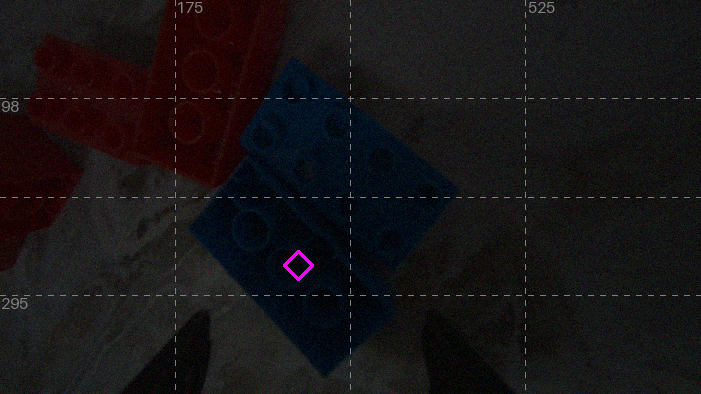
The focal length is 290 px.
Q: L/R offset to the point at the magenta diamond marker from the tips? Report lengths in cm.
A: 0.5 cm to the left
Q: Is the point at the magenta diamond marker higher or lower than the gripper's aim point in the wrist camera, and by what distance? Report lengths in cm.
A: 1.4 cm up
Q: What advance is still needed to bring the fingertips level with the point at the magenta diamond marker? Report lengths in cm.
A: about 1.2 cm
